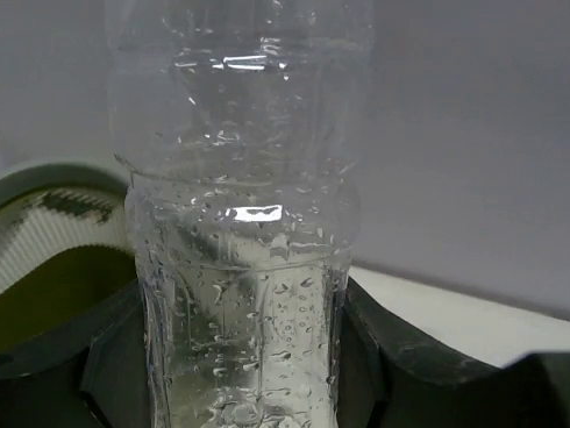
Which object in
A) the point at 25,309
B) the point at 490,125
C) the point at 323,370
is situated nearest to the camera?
the point at 323,370

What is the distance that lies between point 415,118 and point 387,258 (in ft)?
0.88

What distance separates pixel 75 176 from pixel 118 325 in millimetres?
305

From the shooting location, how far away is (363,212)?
23.58 inches

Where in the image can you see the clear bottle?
(240, 293)

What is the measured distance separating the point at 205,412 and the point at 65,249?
0.37 metres

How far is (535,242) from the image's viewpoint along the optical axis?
581mm

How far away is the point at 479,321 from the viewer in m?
0.68

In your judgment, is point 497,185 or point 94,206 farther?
point 497,185

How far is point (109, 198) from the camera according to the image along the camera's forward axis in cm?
38.0

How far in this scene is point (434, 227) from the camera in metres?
0.60

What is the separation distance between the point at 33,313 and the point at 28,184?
0.496ft

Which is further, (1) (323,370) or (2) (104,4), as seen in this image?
(2) (104,4)

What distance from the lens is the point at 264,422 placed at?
0.347 feet

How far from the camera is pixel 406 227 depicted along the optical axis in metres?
0.61

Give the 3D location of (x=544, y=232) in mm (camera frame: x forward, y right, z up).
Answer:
(564, 316, -22)

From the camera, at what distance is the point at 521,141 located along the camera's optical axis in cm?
46.3

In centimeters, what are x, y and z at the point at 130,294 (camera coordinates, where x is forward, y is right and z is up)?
(11.5, -3.9, -2.1)
